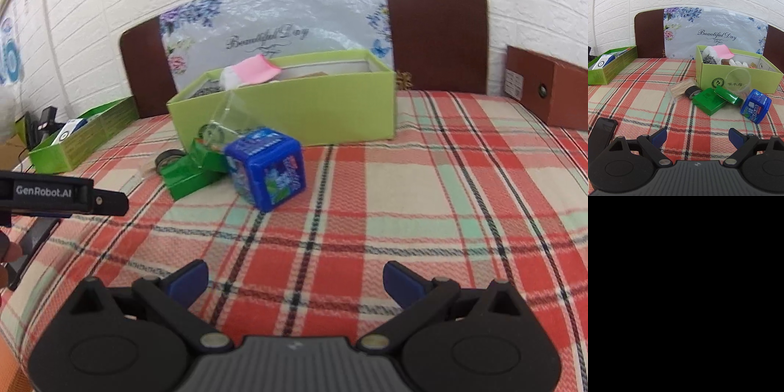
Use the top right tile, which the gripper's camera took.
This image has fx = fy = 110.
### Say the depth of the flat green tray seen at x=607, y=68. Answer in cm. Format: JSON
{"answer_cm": 29.0}

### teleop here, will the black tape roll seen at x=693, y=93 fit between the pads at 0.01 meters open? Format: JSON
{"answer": false}

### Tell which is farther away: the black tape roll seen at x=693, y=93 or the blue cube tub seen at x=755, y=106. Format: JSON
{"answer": "black tape roll"}

